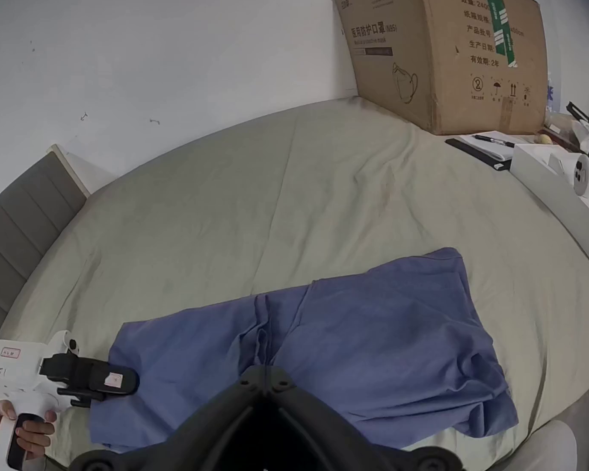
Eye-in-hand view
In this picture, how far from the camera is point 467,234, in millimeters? 284 millimeters
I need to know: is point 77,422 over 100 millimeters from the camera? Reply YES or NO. YES
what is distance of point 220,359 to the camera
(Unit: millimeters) 209 millimeters
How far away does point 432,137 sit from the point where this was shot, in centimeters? 52.4 centimeters
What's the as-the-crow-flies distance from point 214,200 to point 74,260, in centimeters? 46.4 centimeters
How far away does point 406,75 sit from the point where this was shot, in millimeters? 565 millimeters
